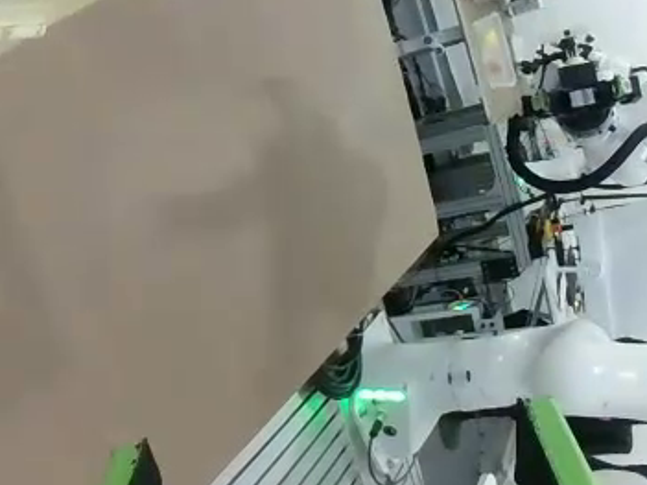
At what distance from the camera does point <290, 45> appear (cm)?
74.7
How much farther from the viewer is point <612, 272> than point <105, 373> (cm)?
275.0
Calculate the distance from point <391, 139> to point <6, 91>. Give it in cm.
67.5
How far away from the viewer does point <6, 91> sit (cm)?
39.5
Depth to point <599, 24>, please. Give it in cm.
377.4
